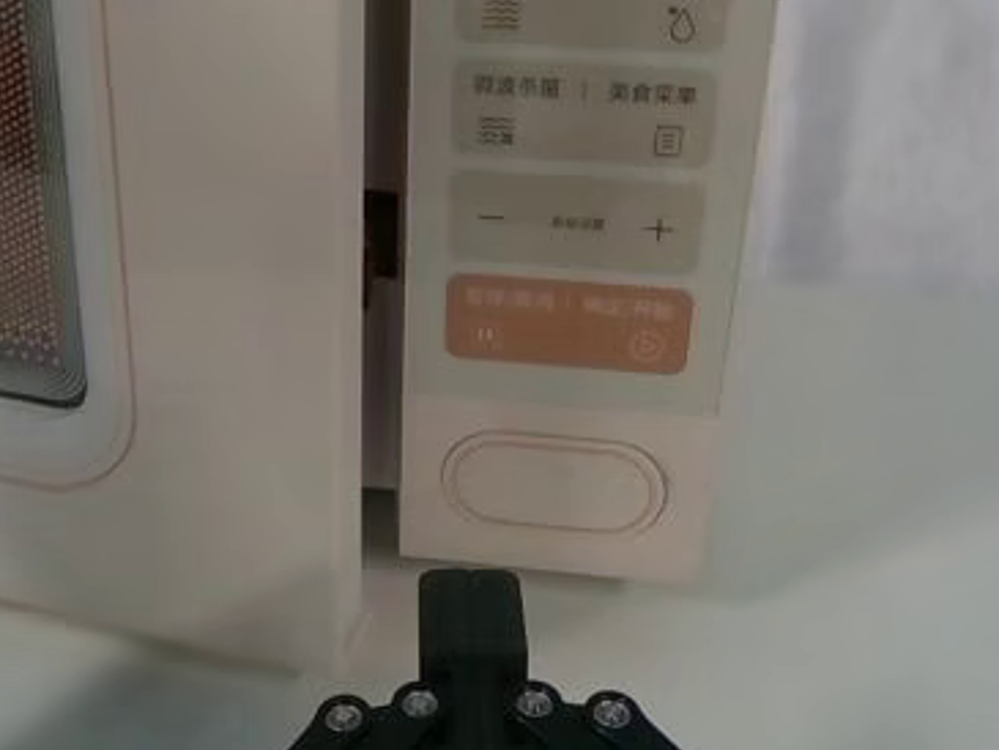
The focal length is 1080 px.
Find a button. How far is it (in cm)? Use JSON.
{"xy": [535, 480], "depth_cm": 28.1}
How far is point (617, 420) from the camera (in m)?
0.271
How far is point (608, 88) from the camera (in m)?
0.241
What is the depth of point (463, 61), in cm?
24.4
